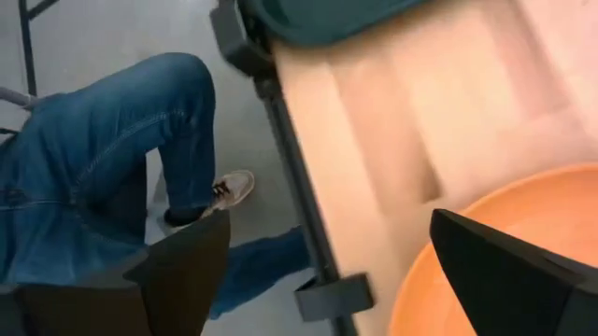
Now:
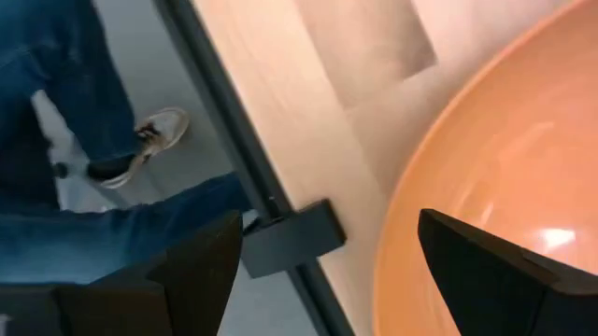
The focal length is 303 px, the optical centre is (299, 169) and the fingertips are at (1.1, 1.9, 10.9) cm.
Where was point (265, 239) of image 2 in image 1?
[318, 294]
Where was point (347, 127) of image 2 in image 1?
[383, 229]
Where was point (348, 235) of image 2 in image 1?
[375, 302]
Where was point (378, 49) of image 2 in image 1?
[407, 183]
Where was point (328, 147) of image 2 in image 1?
[369, 238]
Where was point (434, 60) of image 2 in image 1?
[444, 194]
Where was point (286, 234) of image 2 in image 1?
[333, 293]
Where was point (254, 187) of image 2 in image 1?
[316, 256]
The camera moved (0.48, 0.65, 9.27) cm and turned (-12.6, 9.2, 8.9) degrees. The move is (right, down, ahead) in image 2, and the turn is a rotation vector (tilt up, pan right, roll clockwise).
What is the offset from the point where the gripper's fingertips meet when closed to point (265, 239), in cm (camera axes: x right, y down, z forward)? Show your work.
Match in image 1: (318, 294)
Lens distortion: small
With the camera's turn undone = (318, 294) rotated by (12.6, -9.2, -8.9) degrees = (283, 221)
Shift in x = 283 - 265 = 18 px
Pixels from centre = 283 - 299 = -16 px
Depth = (focal length × move right - pixels from centre × move ahead) / shift = (303 × 0.48 - (-16) × 9.27) / 18 = (145.44 - (-148.32)) / 18 = 293.76 / 18 = 16.3 cm
Right of the camera = (x - centre x) × depth / focal length = (265 - 299) × 16.3 / 303 = -1.8 cm
Down from the camera = (y - centre y) × depth / focal length = (239 - 169) × 16.3 / 303 = 3.8 cm
Offset = (right, down, depth) - fingertips = (-1.8, 3.8, 16.3) - (1.1, 1.9, 10.9) = (-2.9, 1.9, 5.4) cm
Is that point where the fingertips would close? no
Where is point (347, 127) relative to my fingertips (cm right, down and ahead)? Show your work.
Match in image 1: (383, 229)
Lens distortion: small
With the camera's turn undone = (383, 229) rotated by (12.6, -9.2, -8.9) degrees = (334, 152)
Shift in y = 152 - 127 = 25 px
Pixels from centre = 152 - 169 = -17 px
Depth = (focal length × move down - pixels from centre × move ahead) / shift = (303 × 0.65 - (-17) × 9.27) / 25 = (196.95 - (-157.59)) / 25 = 354.54 / 25 = 14.2 cm
Right of the camera = (x - centre x) × depth / focal length = (347 - 299) × 14.2 / 303 = 2.2 cm
Down from the camera = (y - centre y) × depth / focal length = (127 - 169) × 14.2 / 303 = -2.0 cm
Offset = (right, down, depth) - fingertips = (2.2, -2.0, 14.2) - (1.1, 1.9, 10.9) = (1.1, -3.9, 3.3) cm
Is that point where the fingertips would close? no
